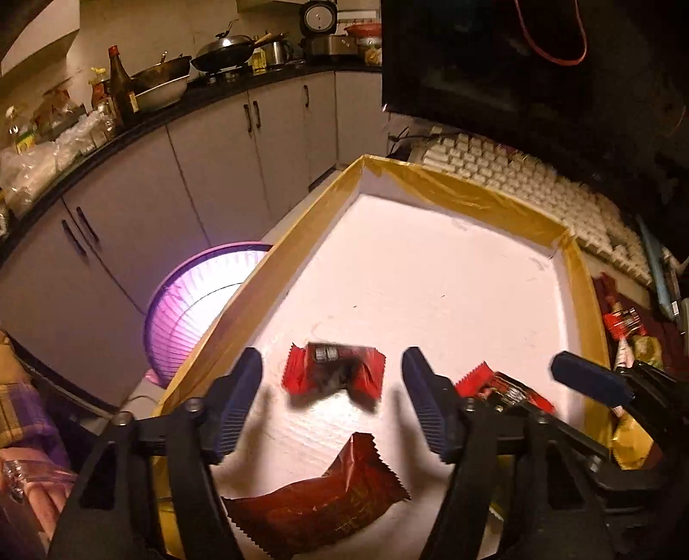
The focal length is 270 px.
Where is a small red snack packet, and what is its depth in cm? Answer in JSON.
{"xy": [334, 372], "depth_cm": 12.5}
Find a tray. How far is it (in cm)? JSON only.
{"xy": [430, 266], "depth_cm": 19.6}
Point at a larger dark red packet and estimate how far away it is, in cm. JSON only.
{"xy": [319, 508], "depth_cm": 7.0}
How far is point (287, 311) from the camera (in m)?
0.17
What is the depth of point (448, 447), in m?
0.06
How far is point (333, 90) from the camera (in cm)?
125.6
